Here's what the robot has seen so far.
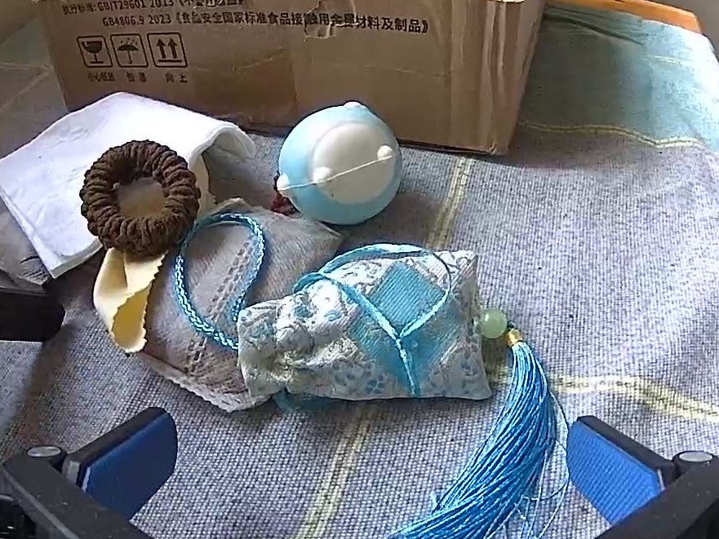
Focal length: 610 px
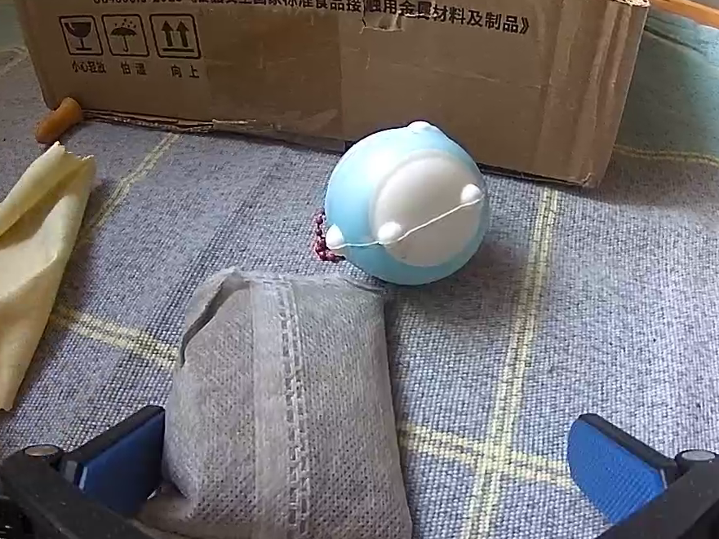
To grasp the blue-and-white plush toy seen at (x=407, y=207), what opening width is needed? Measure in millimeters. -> 47
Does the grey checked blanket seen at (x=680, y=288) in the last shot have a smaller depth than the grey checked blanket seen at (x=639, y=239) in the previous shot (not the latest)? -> yes
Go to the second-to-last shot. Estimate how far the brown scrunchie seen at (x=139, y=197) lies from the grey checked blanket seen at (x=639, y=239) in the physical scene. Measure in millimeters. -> 195
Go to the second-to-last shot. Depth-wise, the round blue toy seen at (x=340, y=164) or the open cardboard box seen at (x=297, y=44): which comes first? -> round blue toy
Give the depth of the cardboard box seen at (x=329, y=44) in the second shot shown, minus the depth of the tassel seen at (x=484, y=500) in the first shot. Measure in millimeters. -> 45
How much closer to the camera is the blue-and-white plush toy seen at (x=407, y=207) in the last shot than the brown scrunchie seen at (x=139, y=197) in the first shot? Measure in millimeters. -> 53
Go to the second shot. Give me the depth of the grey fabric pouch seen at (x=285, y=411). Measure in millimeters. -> 137
